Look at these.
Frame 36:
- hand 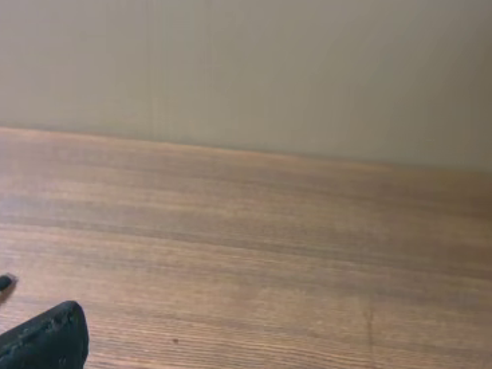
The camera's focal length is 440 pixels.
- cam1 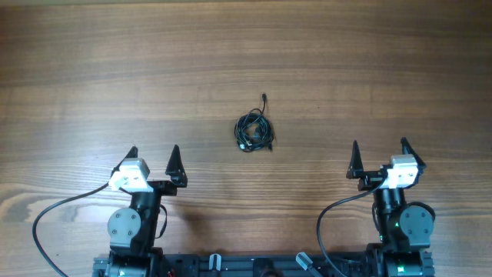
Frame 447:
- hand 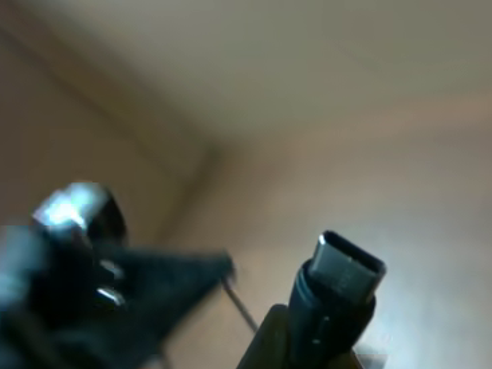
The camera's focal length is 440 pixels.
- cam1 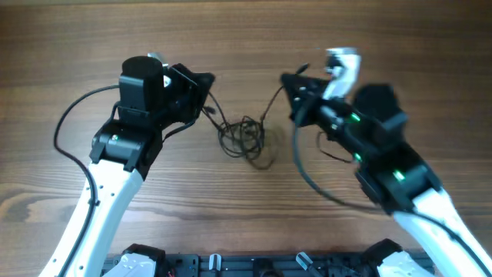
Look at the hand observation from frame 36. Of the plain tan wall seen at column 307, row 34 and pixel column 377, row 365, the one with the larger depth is the plain tan wall seen at column 307, row 34.
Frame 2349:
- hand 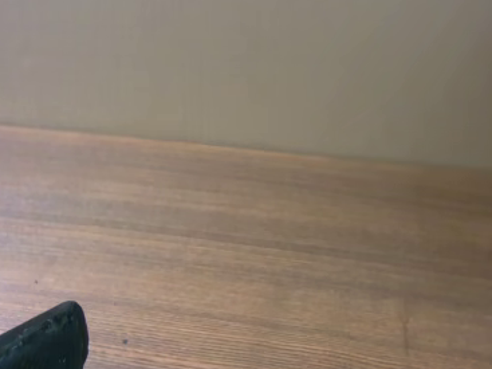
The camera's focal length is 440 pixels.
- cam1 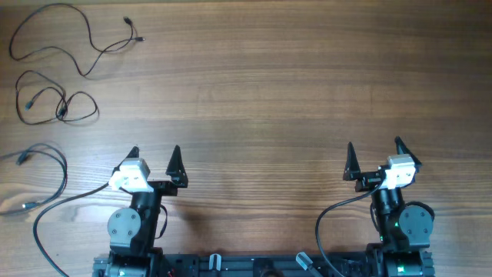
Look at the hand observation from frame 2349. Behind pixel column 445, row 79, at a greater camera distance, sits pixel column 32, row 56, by 4.4 inches.
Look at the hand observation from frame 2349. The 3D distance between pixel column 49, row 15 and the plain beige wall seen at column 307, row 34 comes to 14.0 inches.
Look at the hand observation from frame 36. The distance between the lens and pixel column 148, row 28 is 23.1 inches.
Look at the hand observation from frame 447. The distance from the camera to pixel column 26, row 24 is 32.9 inches.
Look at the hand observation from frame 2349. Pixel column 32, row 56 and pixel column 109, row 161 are 8.0 inches apart.
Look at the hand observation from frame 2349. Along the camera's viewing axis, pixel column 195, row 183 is 21.6 inches out.
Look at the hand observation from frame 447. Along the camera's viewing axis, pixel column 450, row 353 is 15.5 inches out.
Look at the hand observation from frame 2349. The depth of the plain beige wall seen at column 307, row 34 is 21.9 inches.
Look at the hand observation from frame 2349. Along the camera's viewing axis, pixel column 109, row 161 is 23.7 inches out.
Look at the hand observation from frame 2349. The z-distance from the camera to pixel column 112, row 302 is 14.6 inches.
